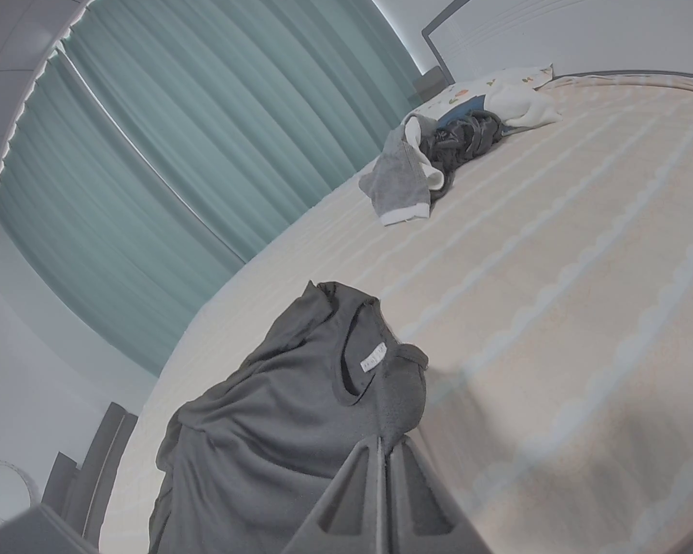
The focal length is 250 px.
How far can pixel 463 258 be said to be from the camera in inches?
10.14

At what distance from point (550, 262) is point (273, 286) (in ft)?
1.987

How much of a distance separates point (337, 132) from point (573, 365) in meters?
1.691

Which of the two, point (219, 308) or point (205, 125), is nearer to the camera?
point (219, 308)

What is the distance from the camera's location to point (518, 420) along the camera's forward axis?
11.3 centimetres

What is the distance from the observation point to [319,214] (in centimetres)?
100.3

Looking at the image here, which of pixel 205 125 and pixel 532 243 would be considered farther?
pixel 205 125

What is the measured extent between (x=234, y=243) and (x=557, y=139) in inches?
71.10

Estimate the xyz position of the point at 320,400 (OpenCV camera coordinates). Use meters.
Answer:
(-0.029, 0.124, 0.236)

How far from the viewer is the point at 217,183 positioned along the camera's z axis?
1.525 meters

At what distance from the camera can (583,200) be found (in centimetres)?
19.4

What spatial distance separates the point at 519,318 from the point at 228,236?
1826mm

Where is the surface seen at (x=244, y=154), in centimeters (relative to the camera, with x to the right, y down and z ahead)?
(-64.5, -77.0, 147.6)

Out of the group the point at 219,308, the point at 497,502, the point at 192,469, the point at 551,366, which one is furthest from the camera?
the point at 219,308

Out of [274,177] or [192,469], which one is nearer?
[192,469]

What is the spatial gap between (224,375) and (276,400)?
0.244 meters

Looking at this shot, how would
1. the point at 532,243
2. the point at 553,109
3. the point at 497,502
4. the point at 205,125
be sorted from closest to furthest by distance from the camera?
the point at 497,502
the point at 532,243
the point at 553,109
the point at 205,125

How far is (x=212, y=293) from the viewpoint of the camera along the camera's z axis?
1845 mm

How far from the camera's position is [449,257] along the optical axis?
27.6 cm

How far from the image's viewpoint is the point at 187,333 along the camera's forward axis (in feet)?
4.017

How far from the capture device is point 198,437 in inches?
12.84

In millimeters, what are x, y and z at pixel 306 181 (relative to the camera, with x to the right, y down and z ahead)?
(-265, -619, 1597)

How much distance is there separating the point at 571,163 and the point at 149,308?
8.366 feet
